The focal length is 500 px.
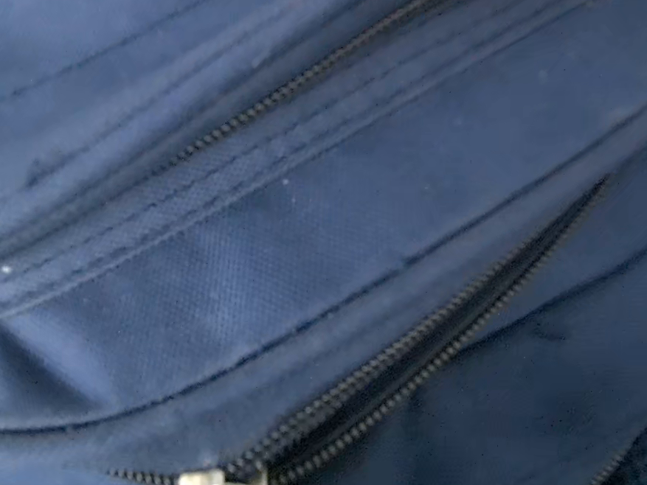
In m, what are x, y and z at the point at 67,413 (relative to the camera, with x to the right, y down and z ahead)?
(-0.041, 0.025, 0.073)

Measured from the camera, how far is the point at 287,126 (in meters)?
0.08

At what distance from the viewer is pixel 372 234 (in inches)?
3.20

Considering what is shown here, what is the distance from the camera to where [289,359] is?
0.08 metres

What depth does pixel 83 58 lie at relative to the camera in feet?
0.24

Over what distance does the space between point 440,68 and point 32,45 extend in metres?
0.07

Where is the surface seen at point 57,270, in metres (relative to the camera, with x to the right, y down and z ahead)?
(-0.042, 0.004, 0.072)

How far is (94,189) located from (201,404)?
0.04m

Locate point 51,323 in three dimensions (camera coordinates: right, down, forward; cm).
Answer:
(-4.3, 1.2, 7.3)

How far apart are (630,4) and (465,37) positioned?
0.124 ft

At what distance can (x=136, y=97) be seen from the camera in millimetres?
70

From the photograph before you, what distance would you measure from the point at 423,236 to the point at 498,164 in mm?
18

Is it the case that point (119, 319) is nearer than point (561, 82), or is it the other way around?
point (119, 319)

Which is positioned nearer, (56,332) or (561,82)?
(56,332)

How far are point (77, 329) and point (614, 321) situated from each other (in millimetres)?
114

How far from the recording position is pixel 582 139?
0.09 meters

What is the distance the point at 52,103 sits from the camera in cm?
7.2

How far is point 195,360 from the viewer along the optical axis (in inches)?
2.97

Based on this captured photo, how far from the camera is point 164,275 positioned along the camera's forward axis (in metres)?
0.08

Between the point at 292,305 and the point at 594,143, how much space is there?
5.9 centimetres
